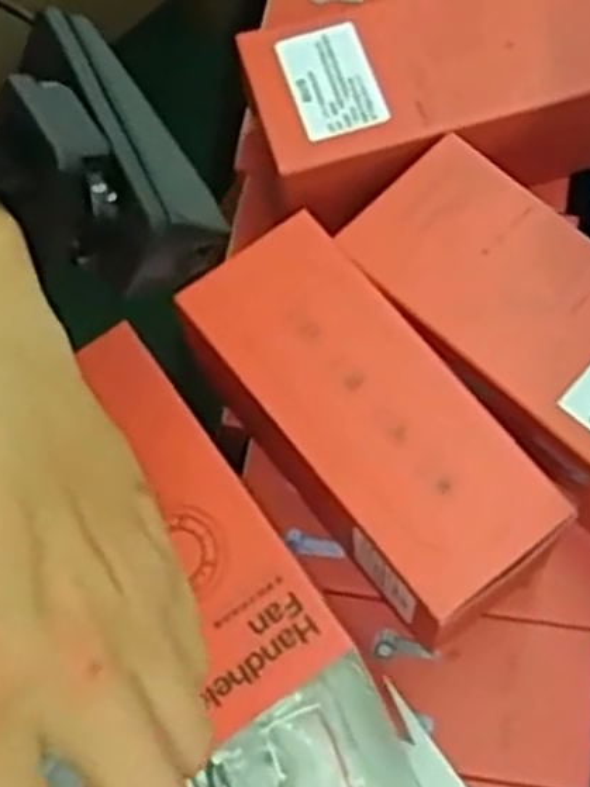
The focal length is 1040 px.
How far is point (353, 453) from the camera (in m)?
0.43
